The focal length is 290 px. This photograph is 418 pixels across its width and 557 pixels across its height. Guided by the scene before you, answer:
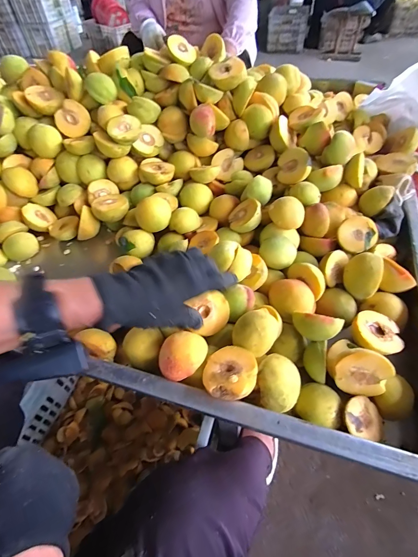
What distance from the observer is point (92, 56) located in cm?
57.5

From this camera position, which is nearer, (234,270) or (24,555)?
(24,555)

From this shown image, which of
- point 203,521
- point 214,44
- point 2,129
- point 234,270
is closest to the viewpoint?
point 203,521

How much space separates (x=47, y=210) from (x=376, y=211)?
649mm

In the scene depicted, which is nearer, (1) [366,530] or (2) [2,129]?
(2) [2,129]

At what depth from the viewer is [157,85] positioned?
0.60 metres

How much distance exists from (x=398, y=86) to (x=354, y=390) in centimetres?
72.5

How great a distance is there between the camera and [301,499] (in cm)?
61.7

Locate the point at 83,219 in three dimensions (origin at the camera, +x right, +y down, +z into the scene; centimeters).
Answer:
(-23.5, -11.1, 54.2)

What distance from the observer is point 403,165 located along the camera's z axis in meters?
0.55

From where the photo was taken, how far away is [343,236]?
470 millimetres

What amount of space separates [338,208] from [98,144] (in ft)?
1.48

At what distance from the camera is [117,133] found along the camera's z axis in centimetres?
52.7

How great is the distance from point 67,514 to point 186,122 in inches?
24.27

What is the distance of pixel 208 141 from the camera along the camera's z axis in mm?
572

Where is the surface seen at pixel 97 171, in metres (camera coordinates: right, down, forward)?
(-0.225, -0.217, 0.582)

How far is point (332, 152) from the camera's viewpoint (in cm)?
50.7

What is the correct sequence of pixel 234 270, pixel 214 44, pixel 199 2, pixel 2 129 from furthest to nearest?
pixel 199 2 → pixel 214 44 → pixel 2 129 → pixel 234 270

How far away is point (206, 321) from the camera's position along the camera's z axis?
38.5 centimetres

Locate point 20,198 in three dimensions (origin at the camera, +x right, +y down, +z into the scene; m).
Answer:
(-0.371, -0.158, 0.568)

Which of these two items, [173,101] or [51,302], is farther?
[173,101]

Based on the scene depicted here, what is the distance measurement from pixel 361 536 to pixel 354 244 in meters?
0.59

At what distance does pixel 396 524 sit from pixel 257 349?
58.8 centimetres
